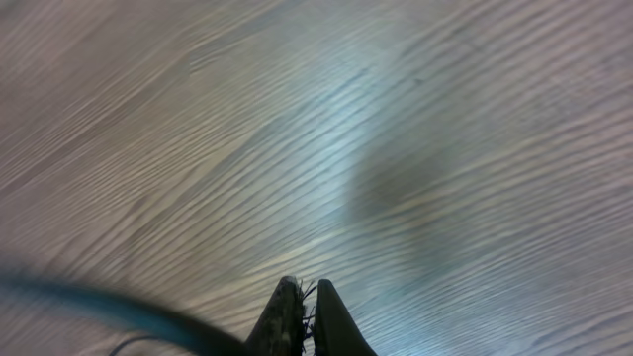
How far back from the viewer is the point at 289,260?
1.042 feet

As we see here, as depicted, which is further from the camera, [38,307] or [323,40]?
[38,307]

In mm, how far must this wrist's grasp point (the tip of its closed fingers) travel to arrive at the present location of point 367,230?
213

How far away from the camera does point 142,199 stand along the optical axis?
340 millimetres

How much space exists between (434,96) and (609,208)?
17.1 centimetres

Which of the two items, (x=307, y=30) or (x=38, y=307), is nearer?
(x=307, y=30)

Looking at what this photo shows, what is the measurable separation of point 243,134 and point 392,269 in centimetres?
19.2

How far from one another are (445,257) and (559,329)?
0.114 meters

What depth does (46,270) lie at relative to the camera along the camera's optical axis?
0.371 meters

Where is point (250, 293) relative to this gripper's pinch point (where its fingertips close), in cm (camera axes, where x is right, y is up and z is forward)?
(-6.4, -8.5, 23.3)

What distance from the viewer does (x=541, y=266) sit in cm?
27.7

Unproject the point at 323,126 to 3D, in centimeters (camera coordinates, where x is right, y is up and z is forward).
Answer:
(1.0, 4.7, 30.0)

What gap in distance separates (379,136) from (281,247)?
0.469ft

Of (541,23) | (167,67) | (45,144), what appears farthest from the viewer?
(45,144)

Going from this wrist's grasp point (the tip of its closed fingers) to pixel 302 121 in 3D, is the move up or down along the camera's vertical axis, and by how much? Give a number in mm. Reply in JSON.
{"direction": "up", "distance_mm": 87}

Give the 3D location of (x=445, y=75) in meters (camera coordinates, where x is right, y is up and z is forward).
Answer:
(0.115, 0.088, 0.278)

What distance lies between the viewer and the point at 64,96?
34.7 centimetres

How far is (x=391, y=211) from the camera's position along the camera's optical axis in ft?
0.971

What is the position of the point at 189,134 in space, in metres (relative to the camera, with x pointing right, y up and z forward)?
(-0.126, 0.042, 0.325)

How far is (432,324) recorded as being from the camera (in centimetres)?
29.8

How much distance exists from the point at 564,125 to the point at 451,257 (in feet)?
0.478

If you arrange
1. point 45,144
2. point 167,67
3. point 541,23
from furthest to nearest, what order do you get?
point 45,144
point 167,67
point 541,23

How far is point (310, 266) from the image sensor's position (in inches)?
12.38

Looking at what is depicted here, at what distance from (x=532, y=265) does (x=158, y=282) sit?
0.368 metres

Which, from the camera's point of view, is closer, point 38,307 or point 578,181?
point 578,181

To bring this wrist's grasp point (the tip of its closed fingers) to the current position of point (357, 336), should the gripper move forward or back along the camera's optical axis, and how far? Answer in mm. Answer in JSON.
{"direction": "back", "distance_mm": 33}

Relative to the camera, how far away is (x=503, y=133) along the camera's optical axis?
27.3cm
